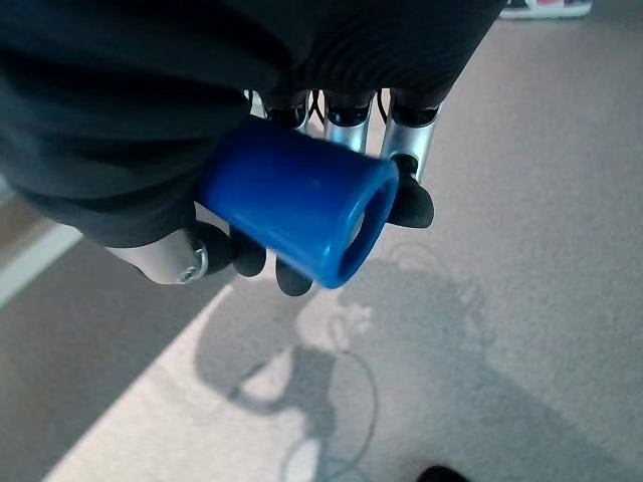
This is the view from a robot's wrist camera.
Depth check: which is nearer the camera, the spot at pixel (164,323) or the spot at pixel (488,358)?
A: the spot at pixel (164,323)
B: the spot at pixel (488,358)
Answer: B
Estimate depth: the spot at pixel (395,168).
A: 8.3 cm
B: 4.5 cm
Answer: A
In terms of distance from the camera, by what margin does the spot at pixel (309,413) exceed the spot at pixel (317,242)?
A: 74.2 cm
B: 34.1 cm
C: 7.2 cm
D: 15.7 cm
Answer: B
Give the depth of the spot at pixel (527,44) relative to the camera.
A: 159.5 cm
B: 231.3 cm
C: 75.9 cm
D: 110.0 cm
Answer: C
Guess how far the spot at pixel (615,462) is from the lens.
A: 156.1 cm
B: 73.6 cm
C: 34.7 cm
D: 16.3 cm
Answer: C
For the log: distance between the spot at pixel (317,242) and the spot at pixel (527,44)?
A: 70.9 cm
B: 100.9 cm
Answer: B
